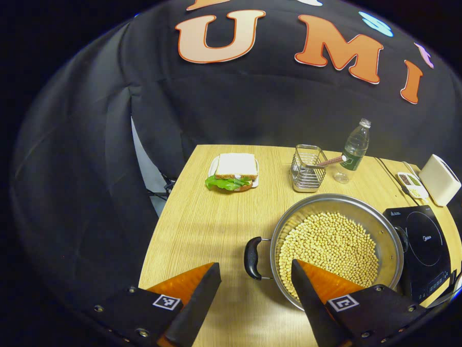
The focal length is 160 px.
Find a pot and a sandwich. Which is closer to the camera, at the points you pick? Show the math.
Pot: at (318, 203), depth: about 32.0 cm
Sandwich: at (236, 172), depth: about 40.5 cm
Comparison: 32.0 < 40.5
Closer: pot
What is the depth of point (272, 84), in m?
0.471
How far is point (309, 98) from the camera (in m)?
0.494
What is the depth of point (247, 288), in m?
0.236
